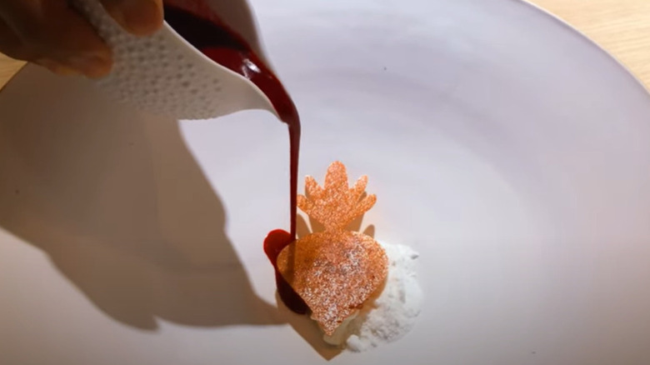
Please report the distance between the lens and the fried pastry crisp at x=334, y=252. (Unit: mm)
roughly 403 millimetres
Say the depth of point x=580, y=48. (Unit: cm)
roughly 43 centimetres
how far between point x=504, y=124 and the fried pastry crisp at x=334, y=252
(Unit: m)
roughly 0.09 metres
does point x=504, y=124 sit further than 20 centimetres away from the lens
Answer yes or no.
yes
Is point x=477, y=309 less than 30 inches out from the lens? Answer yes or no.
yes
